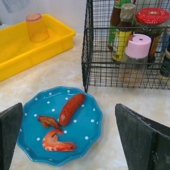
Q1. The orange cup at pixel [37, 27] less wide than 0.03 m?
a. No b. Yes
A1. a.

Q2. Need depth of the orange cup at pixel [37, 27] from the camera.
a. 0.134 m b. 0.221 m c. 0.596 m d. 0.363 m
A2. c.

Q3. Need depth of the sausage at pixel [71, 108] from the camera.
a. 0.544 m b. 0.351 m
A3. b.

